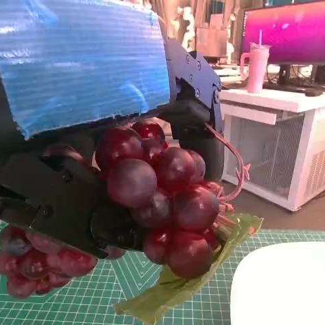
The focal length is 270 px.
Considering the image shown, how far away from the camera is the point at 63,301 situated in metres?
0.279

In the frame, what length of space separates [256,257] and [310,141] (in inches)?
63.42

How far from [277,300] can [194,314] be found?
85 millimetres

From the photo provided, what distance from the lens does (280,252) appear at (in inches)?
10.81

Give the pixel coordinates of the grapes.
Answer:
[158,196]

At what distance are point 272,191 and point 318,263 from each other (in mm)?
1778

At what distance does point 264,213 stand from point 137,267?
1.661 meters

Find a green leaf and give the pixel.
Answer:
(184, 278)

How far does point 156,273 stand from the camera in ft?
1.039

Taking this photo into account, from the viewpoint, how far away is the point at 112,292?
0.951 ft

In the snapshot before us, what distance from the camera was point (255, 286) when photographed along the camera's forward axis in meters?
0.253

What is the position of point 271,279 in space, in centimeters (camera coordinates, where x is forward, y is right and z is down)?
(26.8, 11.2, 12.1)

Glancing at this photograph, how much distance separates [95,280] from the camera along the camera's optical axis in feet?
1.003

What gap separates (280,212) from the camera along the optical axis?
1819mm

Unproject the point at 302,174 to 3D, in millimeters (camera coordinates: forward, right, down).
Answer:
(1723, 926, 78)

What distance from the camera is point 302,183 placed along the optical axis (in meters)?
1.773
